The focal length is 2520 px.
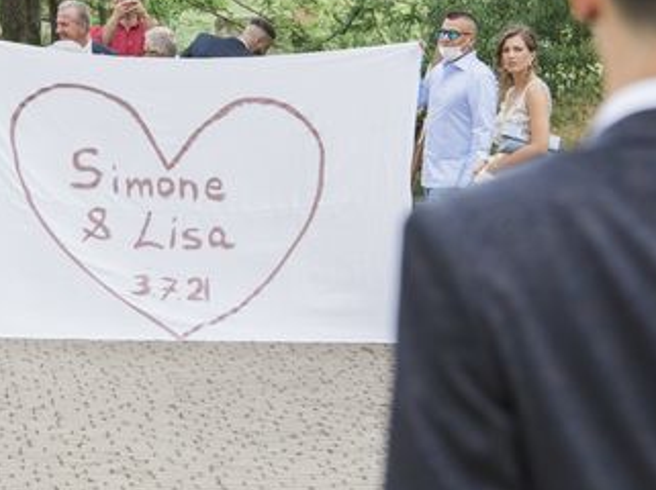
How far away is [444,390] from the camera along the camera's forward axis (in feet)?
8.17

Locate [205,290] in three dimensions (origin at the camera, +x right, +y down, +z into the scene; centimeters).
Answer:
(-68, 25, 1394)

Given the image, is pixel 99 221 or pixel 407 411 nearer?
pixel 407 411

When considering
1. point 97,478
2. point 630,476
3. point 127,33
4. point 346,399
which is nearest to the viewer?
point 630,476

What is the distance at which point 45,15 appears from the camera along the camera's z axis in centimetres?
2694

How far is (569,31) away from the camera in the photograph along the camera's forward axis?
21.4 metres

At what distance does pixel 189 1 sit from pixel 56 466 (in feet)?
45.7

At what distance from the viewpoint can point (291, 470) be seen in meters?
10.3

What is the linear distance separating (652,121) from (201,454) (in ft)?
27.0

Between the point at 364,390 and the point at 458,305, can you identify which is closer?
the point at 458,305

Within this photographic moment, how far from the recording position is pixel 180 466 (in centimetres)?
1038

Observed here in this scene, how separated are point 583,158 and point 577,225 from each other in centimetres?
9

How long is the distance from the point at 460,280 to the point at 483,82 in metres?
11.7

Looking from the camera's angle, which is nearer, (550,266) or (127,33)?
(550,266)

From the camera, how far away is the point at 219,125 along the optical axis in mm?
14012

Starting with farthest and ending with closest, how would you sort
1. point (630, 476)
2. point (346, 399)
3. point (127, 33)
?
point (127, 33), point (346, 399), point (630, 476)

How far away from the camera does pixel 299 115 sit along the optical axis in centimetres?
1406

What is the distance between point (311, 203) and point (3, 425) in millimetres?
3238

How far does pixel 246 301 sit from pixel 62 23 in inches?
106

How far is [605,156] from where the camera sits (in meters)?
2.56

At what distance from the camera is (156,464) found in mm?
10417

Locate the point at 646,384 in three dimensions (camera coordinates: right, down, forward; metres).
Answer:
(0.31, 0.14, 2.47)

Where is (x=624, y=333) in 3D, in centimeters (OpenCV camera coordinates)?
(29, 9, 248)
